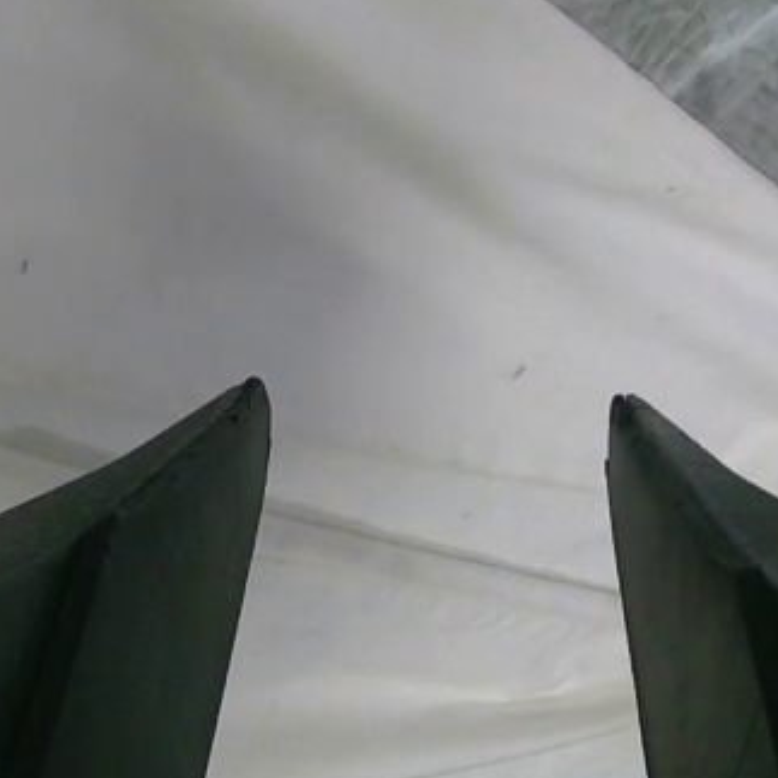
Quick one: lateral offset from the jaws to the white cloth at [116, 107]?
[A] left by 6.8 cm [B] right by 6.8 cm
A
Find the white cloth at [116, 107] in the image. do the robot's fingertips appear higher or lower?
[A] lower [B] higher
A
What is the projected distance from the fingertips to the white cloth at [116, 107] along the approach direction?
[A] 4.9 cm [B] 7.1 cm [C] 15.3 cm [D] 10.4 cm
B
